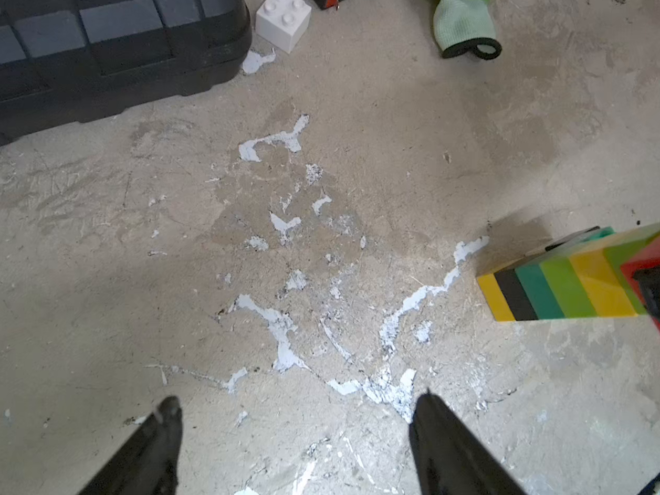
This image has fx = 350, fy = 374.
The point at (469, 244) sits 0.274 metres from the camera.
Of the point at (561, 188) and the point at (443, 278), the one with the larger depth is the point at (561, 188).
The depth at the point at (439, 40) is 0.299 metres.
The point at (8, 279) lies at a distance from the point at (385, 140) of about 0.262 metres.
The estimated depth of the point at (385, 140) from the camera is 0.275 metres.
